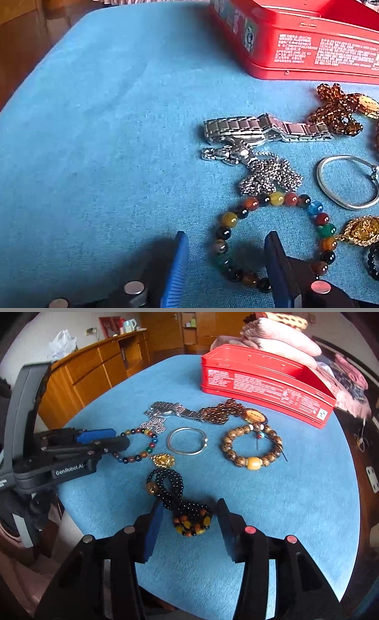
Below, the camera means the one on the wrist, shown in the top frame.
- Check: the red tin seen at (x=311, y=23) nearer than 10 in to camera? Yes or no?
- Yes
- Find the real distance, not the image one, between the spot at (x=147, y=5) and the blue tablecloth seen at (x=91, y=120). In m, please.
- 0.324 m
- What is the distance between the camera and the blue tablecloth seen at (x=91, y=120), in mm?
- 192 mm
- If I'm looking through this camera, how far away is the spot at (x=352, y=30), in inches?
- 7.5 in
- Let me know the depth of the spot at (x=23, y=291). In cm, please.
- 10.2 cm
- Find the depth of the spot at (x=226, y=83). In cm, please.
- 22.4 cm
